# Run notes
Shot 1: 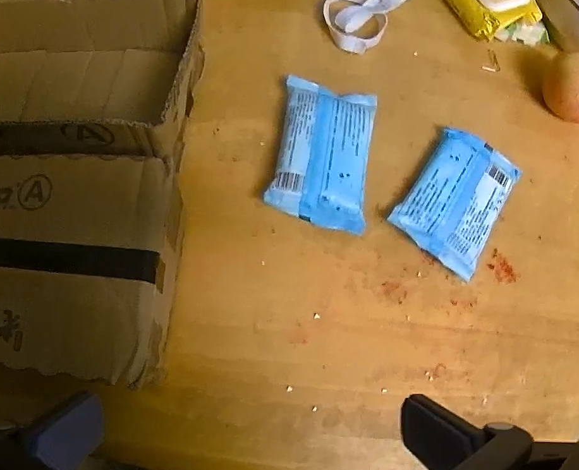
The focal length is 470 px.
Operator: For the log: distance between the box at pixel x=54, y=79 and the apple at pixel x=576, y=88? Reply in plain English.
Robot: The apple at pixel x=576, y=88 lies at a distance from the box at pixel x=54, y=79 of about 466 mm.
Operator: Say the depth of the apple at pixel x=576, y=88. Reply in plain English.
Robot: From where the picture was taken, the apple at pixel x=576, y=88 is about 359 mm away.
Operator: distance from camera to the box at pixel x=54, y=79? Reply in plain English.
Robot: As far as I can tell, the box at pixel x=54, y=79 is 361 mm from the camera.
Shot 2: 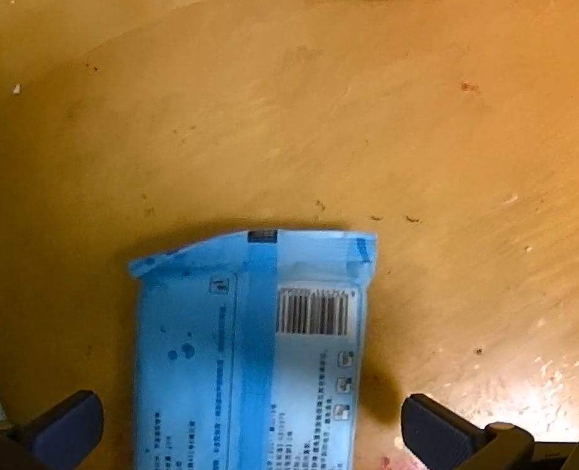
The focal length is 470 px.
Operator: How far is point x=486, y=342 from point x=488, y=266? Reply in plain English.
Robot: The direct distance between point x=486, y=342 and point x=488, y=266 works out to 26 mm.
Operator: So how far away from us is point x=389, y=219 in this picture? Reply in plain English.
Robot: The estimated depth of point x=389, y=219 from the camera is 150 mm.
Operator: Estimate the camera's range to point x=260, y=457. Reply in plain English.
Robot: Point x=260, y=457 has a depth from the camera of 130 mm.
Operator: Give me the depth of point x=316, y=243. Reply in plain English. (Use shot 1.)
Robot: Seen from the camera, point x=316, y=243 lies at a depth of 332 mm.
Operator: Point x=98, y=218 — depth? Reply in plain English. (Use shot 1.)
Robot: The camera is separated from point x=98, y=218 by 239 mm.
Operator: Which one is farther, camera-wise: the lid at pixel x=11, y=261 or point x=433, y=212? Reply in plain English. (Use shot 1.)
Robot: Of the lid at pixel x=11, y=261 and point x=433, y=212, the one farther from the camera is point x=433, y=212.
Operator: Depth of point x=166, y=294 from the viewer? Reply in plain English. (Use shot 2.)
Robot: Along the camera's viewing axis, point x=166, y=294 is 137 mm out.
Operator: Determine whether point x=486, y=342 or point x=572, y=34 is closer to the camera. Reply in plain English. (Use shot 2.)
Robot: Comparing point x=486, y=342 and point x=572, y=34, the smaller distance from the camera belongs to point x=486, y=342.
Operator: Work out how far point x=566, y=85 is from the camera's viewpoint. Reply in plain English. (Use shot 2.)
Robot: The depth of point x=566, y=85 is 163 mm.
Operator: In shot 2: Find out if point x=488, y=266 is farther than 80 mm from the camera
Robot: yes
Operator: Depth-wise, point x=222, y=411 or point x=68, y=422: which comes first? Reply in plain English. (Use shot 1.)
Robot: Comparing point x=222, y=411 and point x=68, y=422, the smaller distance from the camera belongs to point x=68, y=422.
